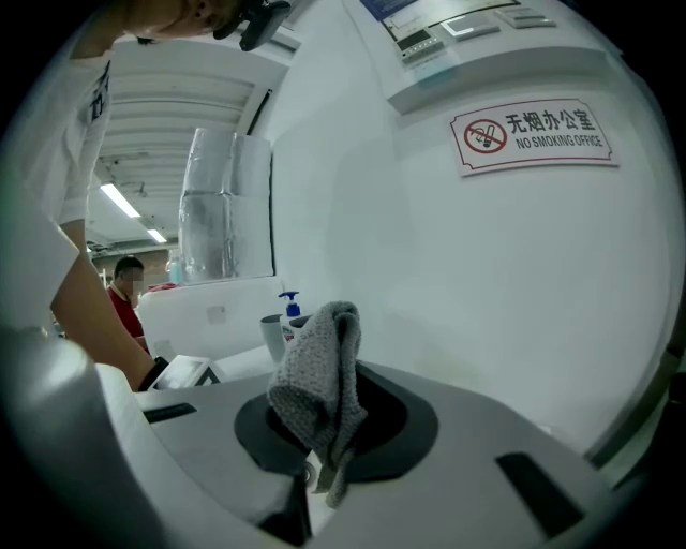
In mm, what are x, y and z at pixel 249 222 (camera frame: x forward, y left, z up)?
(591, 389, 227)

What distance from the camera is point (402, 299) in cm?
28.1

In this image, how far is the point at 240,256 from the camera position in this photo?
0.572 meters

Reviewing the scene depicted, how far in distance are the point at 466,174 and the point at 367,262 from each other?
0.772 feet

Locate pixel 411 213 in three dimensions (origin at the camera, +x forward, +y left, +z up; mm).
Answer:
(255, -117, 109)

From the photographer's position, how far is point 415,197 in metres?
0.246

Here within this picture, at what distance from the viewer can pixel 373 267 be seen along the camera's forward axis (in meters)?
0.320

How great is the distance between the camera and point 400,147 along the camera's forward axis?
9.74 inches

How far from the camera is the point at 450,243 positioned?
216 millimetres

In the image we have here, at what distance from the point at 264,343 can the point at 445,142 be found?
74.5cm

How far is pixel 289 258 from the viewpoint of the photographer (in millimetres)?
562

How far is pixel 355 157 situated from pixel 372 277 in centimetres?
28.0

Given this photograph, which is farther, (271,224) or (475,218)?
(271,224)

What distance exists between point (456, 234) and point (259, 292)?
604mm

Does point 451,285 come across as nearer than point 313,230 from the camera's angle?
Yes

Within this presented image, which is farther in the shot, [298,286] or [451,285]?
[298,286]

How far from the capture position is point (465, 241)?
199 millimetres
